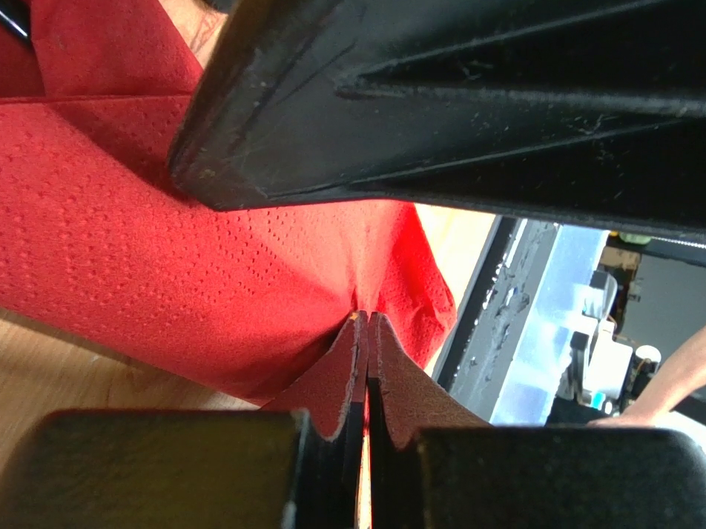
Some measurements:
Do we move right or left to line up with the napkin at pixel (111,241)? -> left
